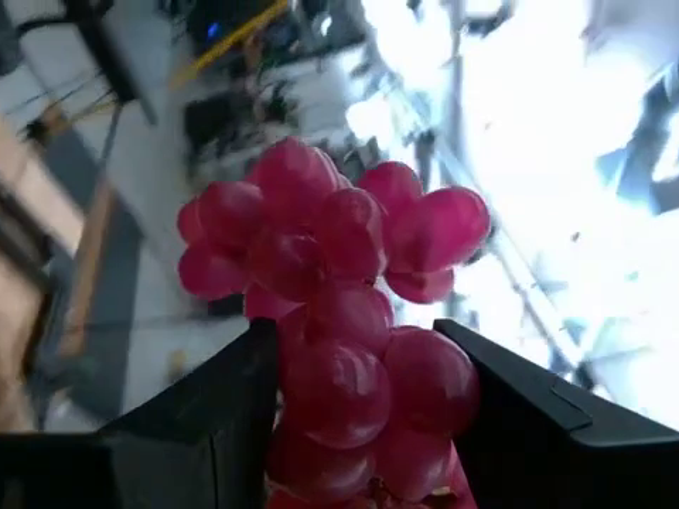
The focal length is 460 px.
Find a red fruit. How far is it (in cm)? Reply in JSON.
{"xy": [432, 372], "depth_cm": 8.2}
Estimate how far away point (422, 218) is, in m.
0.105
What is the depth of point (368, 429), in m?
0.078
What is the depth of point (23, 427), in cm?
27.8
